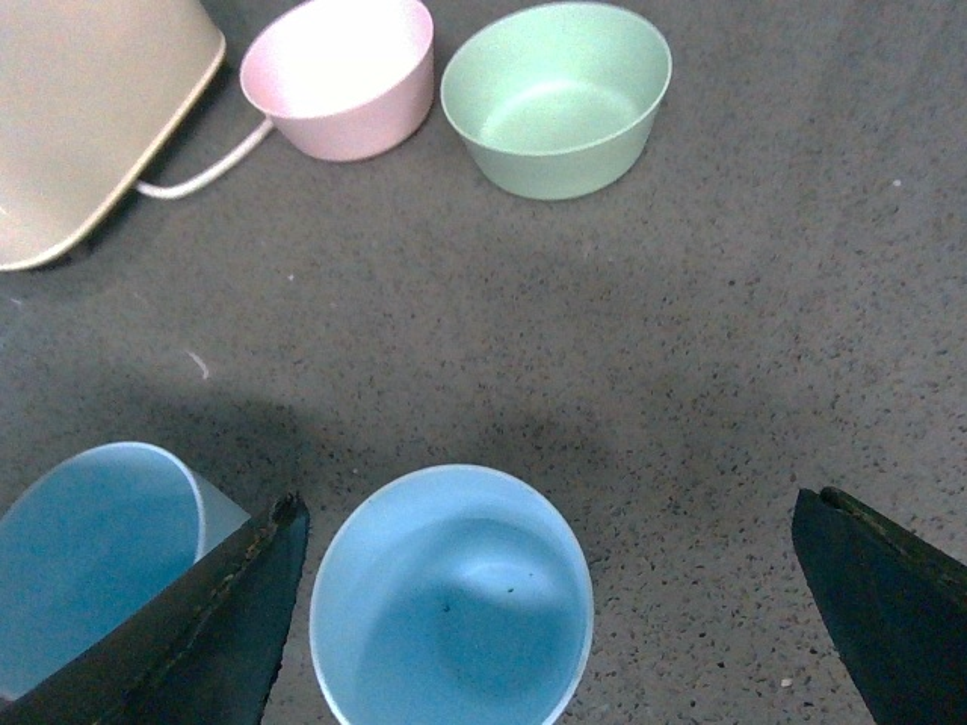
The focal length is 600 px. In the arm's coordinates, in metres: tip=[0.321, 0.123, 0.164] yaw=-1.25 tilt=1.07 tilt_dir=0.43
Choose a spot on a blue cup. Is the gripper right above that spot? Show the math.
Blue cup: pixel (451, 615)
Spot straight below the gripper: (564, 589)
Offset right in the image ~ -0.047 m
Offset up in the image ~ 0.004 m
Image right, in the arm's axes = (cos(yaw), sin(yaw)) = (cos(-1.25), sin(-1.25)) = (0.315, -0.949)
Image up, in the arm's axes = (-sin(yaw), cos(yaw)) = (0.949, 0.315)
Move = offset right * image right + offset up * image up = -0.047 * (0.315, -0.949) + 0.004 * (0.949, 0.315) = (-0.011, 0.046) m
Goal = tip + move = (0.321, 0.123) + (-0.011, 0.046) = (0.310, 0.169) m
Distance to move = sqrt((-0.011)**2 + 0.046**2) = 0.047 m
Lined up (within 0.02 m)? 0.047 >= 0.02, so no
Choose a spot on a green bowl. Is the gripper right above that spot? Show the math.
Green bowl: pixel (552, 94)
Spot straight below the gripper: (564, 589)
Offset right in the image ~ 0.006 m
Offset up in the image ~ 0.291 m
Image right, in the arm's axes = (cos(yaw), sin(yaw)) = (cos(-1.25), sin(-1.25)) = (0.315, -0.949)
Image up, in the arm's axes = (-sin(yaw), cos(yaw)) = (0.949, 0.315)
Move = offset right * image right + offset up * image up = 0.006 * (0.315, -0.949) + 0.291 * (0.949, 0.315) = (0.278, 0.086) m
Goal = tip + move = (0.321, 0.123) + (0.278, 0.086) = (0.599, 0.209) m
Distance to move = sqrt(0.278**2 + 0.086**2) = 0.291 m
Lined up (within 0.02 m)? 0.291 >= 0.02, so no
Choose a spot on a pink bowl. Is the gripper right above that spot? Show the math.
Pink bowl: pixel (337, 71)
Spot straight below the gripper: (564, 589)
Offset right in the image ~ -0.131 m
Offset up in the image ~ 0.335 m
Image right, in the arm's axes = (cos(yaw), sin(yaw)) = (cos(-1.25), sin(-1.25)) = (0.315, -0.949)
Image up, in the arm's axes = (-sin(yaw), cos(yaw)) = (0.949, 0.315)
Move = offset right * image right + offset up * image up = -0.131 * (0.315, -0.949) + 0.335 * (0.949, 0.315) = (0.277, 0.230) m
Goal = tip + move = (0.321, 0.123) + (0.277, 0.230) = (0.598, 0.353) m
Distance to move = sqrt(0.277**2 + 0.230**2) = 0.360 m
Lined up (within 0.02 m)? 0.360 >= 0.02, so no
